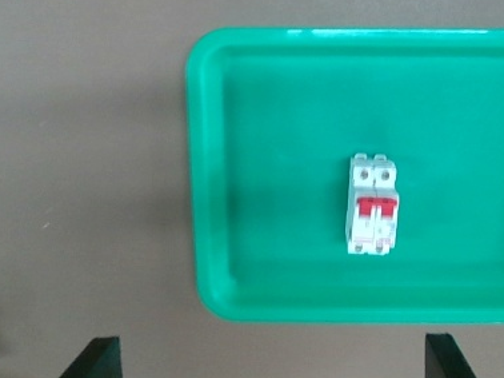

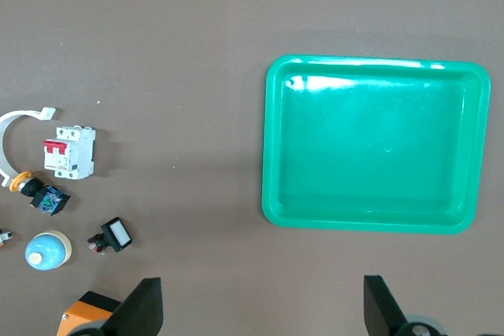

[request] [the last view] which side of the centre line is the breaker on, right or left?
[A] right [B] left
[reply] B
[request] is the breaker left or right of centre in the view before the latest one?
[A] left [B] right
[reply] B
